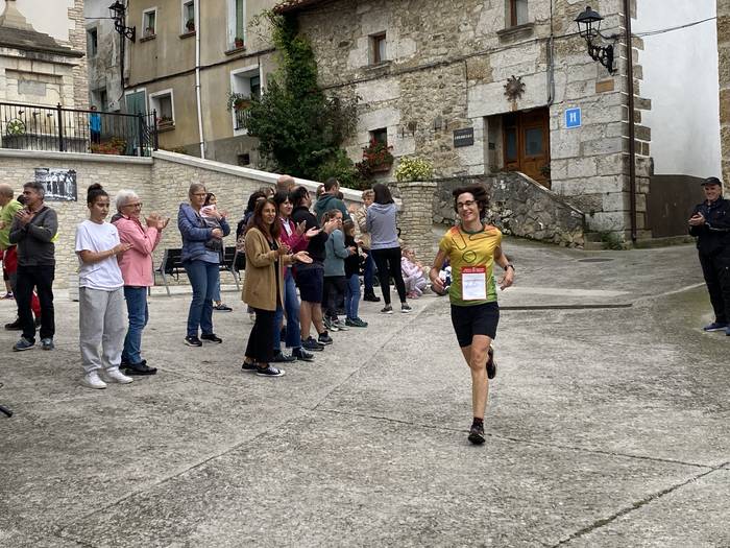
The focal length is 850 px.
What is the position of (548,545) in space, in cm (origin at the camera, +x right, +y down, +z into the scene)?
(80, 118, 372)

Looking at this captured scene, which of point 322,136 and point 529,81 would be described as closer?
point 529,81

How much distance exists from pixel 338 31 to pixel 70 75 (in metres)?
7.38

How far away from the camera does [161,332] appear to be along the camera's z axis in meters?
9.76

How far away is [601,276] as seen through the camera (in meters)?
14.2

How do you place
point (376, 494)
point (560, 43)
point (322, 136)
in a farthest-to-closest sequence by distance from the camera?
1. point (322, 136)
2. point (560, 43)
3. point (376, 494)

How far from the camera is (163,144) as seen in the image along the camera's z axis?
1159 inches

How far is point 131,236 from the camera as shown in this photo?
7.33m

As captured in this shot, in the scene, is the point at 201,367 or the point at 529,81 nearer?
the point at 201,367

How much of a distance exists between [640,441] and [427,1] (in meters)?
18.5

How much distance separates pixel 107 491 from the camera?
4574 mm

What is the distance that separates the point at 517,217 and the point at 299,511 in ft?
51.9

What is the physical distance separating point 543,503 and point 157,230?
14.6 feet

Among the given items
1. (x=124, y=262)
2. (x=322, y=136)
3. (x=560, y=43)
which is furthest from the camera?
(x=322, y=136)

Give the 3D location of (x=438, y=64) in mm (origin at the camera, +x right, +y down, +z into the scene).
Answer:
(1871, -5334, 21719)

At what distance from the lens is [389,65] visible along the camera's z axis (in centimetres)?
2277

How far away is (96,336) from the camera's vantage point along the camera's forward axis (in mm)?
6867

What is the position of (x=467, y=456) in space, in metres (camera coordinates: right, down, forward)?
(0.62, 1.10, 5.12)

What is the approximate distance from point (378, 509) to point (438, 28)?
19.2 m

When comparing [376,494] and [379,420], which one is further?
[379,420]

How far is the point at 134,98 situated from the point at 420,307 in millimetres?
21456

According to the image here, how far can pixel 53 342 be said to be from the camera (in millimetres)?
8766

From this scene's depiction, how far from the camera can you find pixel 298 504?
4.32 meters
